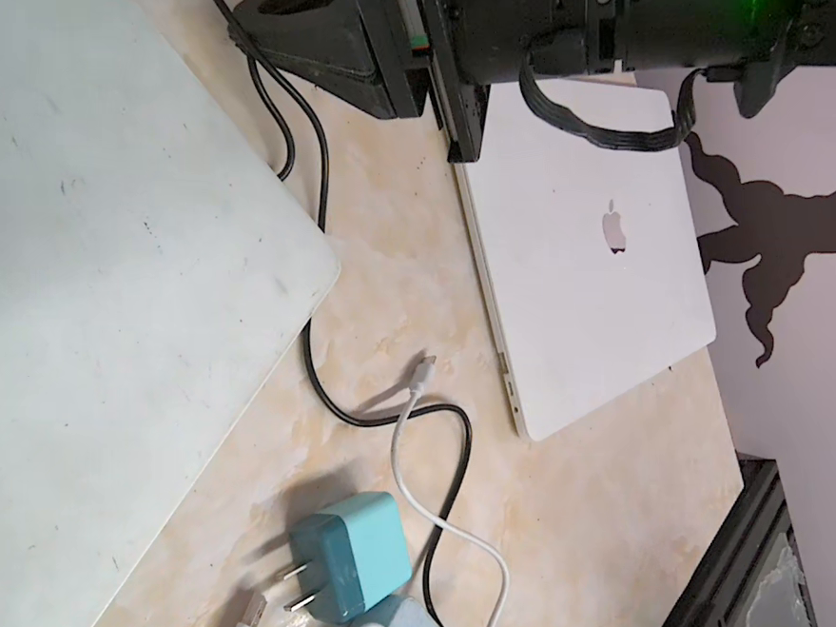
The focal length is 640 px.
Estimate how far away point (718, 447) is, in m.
0.60
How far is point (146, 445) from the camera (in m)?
0.23
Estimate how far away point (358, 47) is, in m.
0.23
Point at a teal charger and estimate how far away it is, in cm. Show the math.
Location: (349, 539)
Edge pixels: (304, 571), (406, 543)
Apparent span = sqrt((406 - 304)^2 + (571 - 543)^2) = 106 px
Real span ≈ 4.8 cm
Depth = focal length * real span / apparent span = 640 * 4.8 / 106 = 29.0 cm
